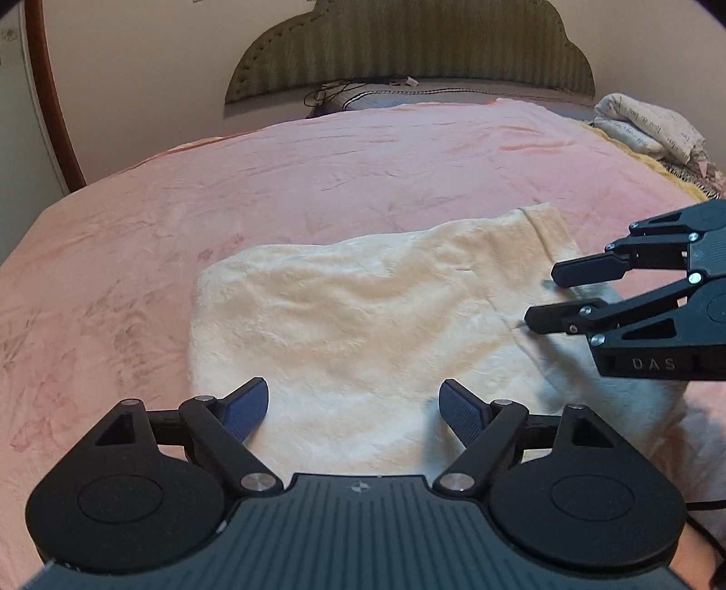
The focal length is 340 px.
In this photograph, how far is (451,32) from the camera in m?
1.081

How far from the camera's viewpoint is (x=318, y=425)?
156 mm

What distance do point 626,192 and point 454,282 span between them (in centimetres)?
40.5

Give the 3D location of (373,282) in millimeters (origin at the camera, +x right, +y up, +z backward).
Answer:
(9, 12, -197)

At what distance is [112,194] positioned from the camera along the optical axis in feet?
1.414

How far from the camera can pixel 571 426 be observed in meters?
0.076

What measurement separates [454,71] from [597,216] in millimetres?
1313

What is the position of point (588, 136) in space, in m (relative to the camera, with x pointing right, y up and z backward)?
(0.485, 0.348, -0.527)

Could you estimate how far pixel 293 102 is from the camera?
1180 millimetres

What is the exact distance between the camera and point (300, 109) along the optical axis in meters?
1.206

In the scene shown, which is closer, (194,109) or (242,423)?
(242,423)

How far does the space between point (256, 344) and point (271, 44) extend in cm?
131.6

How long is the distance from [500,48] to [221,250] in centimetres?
164.4

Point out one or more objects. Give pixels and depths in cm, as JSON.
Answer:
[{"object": "padded headboard", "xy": [408, 41], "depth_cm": 108.8}, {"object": "bed", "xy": [363, 181], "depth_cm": 38.1}, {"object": "pants", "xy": [363, 317], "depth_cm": 18.5}]

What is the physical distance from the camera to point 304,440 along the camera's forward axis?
15.1 centimetres

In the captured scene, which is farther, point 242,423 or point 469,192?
point 469,192

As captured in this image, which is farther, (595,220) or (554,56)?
(554,56)

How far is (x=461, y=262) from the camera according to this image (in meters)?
0.211
